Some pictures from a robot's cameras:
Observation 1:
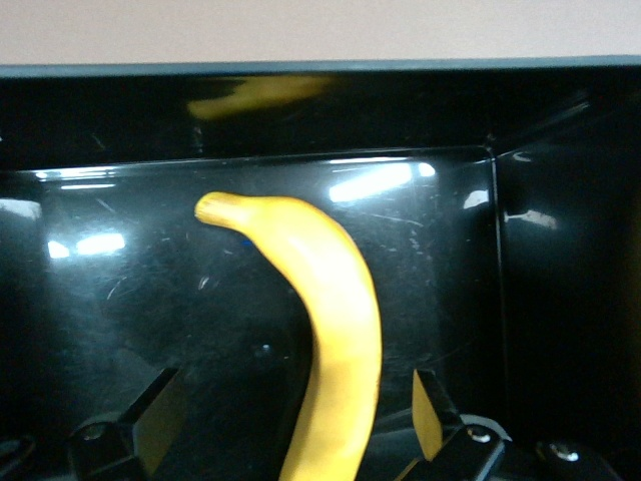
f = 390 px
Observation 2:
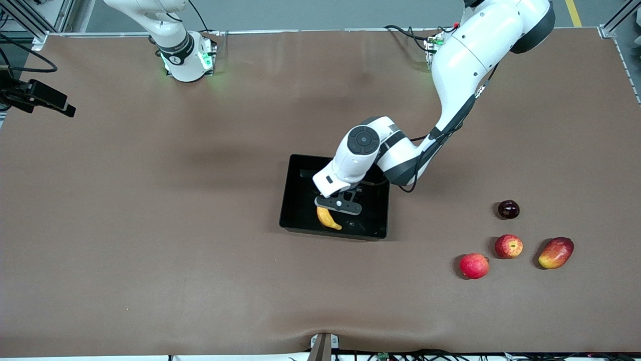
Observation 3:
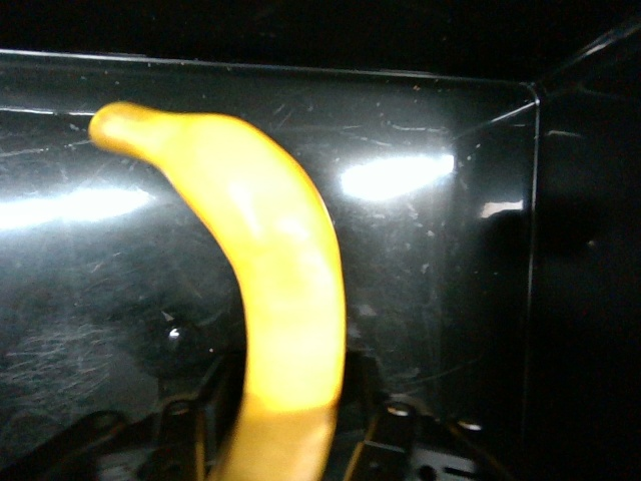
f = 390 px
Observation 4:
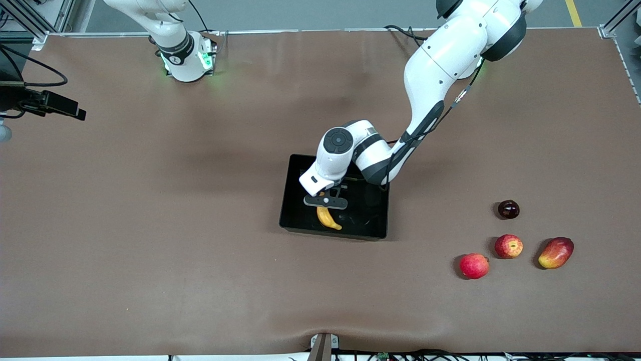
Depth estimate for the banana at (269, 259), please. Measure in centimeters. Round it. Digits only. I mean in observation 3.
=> 12
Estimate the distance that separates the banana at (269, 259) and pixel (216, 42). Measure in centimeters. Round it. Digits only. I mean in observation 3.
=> 8
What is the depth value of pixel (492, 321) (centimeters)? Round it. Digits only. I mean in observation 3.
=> 17
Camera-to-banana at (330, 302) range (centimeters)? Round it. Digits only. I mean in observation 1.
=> 18
